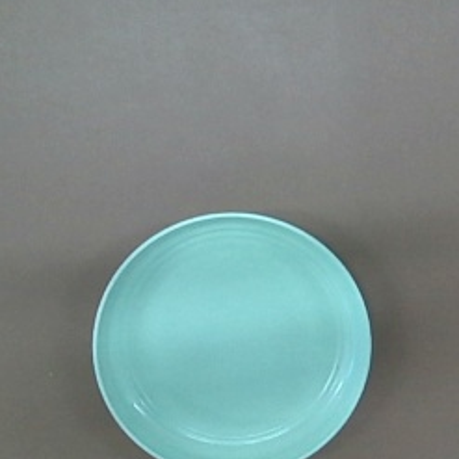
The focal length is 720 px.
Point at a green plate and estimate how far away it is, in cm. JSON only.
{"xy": [231, 333], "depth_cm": 53.4}
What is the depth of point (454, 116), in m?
0.524
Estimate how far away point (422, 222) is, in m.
0.534
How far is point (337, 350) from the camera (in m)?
0.536
